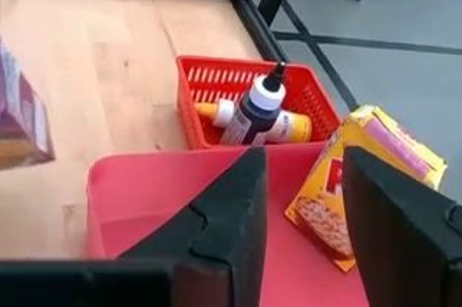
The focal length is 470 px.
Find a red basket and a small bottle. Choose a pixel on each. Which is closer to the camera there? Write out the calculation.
Red basket: pixel (215, 78), depth ≈ 45.7 cm
Small bottle: pixel (257, 112), depth ≈ 38.0 cm
Compare the depths: 38.0 < 45.7
Closer to the camera: small bottle
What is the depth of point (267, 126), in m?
0.39
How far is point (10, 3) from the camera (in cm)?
48.6
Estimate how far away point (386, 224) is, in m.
0.08
